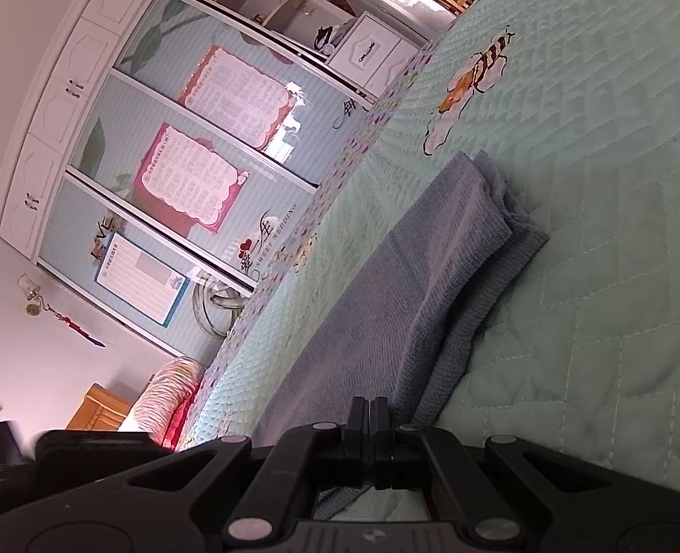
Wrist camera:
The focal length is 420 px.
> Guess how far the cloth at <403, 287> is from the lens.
17.4cm
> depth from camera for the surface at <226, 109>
218.5cm
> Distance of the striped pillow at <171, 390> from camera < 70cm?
nope
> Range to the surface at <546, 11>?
24.4cm
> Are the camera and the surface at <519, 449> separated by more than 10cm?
nope
